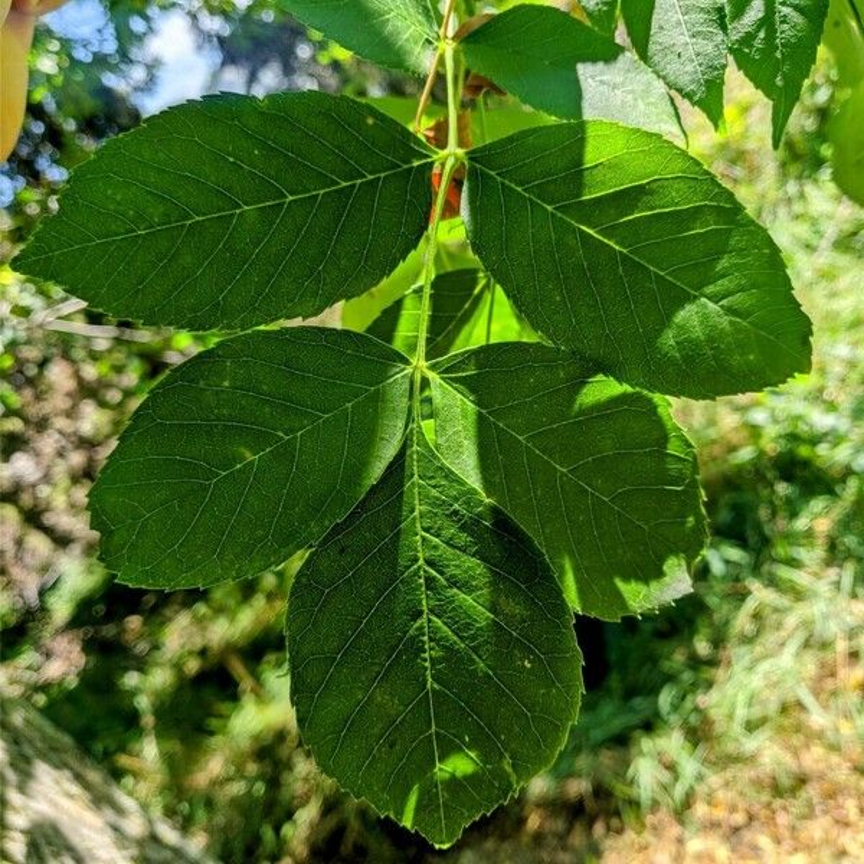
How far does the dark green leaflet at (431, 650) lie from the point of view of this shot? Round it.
Roughly 12 inches.
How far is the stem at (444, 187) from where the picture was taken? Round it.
It's about 13 inches away.
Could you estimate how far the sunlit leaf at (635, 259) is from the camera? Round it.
Maybe 12 inches.
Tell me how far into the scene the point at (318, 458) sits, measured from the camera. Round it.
It's about 12 inches away.
